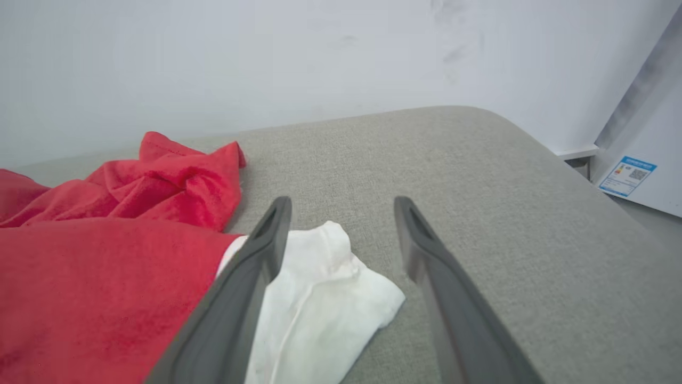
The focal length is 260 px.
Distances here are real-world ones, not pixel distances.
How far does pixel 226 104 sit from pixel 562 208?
1.722 ft

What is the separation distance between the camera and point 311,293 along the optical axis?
0.500ft

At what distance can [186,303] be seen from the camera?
0.142 meters

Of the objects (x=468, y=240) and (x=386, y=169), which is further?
(x=386, y=169)

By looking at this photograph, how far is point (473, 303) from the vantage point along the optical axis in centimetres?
6.6

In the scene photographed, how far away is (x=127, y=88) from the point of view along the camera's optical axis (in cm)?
44.6

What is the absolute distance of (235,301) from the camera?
6.6cm

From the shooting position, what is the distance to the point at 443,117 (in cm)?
36.7

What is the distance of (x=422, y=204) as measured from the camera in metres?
0.236

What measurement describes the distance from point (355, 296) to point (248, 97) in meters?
0.452

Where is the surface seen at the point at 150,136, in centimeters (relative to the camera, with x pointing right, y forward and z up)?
(-18.6, 25.3, 5.2)

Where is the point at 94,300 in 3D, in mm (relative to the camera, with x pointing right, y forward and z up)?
(-132, 134, -60)

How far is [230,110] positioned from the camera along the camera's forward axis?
0.502 metres

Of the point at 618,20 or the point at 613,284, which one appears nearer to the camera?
the point at 613,284

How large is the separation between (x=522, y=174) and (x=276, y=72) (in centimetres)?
41.7

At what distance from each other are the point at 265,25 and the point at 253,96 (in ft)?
0.408

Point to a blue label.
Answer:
[628,176]

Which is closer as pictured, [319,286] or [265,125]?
[319,286]
